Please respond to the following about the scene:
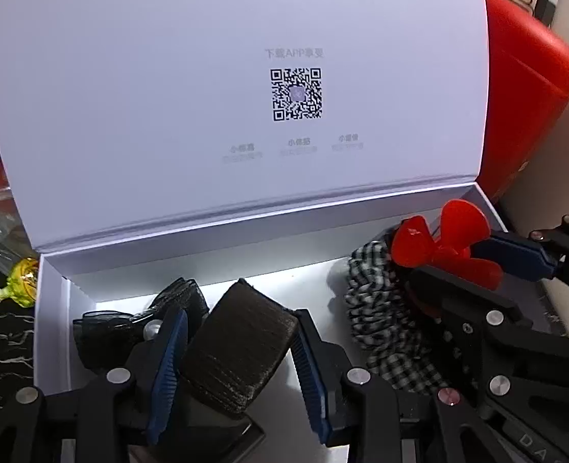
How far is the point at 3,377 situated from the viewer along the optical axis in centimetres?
11.1

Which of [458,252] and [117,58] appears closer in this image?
[117,58]

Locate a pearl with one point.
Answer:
(152, 330)

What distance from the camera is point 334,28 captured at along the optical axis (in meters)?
0.10

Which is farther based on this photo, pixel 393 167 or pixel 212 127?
pixel 393 167

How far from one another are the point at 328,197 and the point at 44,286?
122mm

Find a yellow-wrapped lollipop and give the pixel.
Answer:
(15, 285)

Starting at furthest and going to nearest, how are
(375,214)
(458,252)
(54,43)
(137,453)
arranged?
(375,214)
(458,252)
(137,453)
(54,43)

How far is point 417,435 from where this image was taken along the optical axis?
6.8 centimetres

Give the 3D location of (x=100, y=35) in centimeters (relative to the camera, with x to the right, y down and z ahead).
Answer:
(-5.5, -6.4, 7.3)

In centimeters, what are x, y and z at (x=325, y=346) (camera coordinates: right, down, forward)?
(1.4, 3.7, 9.6)

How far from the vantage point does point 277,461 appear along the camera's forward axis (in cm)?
11.8

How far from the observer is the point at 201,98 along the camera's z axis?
0.09 m

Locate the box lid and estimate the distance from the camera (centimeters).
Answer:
(227,42), 8.7 centimeters

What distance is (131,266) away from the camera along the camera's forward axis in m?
0.12

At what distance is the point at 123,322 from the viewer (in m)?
0.11

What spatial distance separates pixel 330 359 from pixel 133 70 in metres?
0.11

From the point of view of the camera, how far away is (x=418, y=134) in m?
0.13

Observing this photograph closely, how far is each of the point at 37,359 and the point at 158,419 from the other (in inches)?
2.24

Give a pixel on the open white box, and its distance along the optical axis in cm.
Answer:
[52, 298], 9.9 cm

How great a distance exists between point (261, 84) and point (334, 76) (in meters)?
0.03
